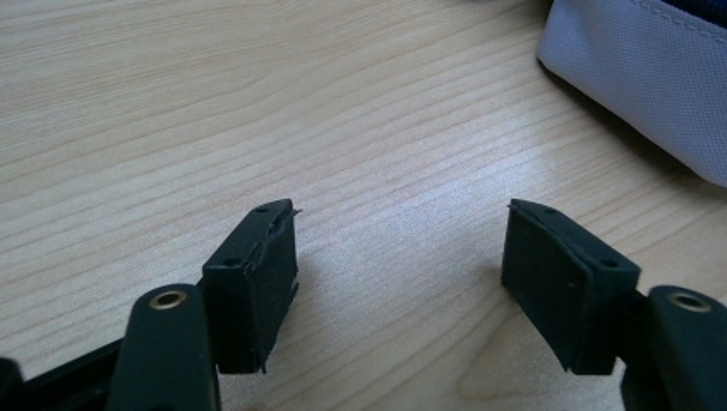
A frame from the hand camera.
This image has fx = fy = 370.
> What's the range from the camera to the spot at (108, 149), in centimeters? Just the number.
13.2
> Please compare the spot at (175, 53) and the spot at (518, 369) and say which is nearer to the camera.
spot at (518, 369)
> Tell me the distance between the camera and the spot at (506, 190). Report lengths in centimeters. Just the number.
12.3
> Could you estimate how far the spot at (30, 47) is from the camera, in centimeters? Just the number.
16.0
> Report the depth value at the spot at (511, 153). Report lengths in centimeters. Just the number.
13.1
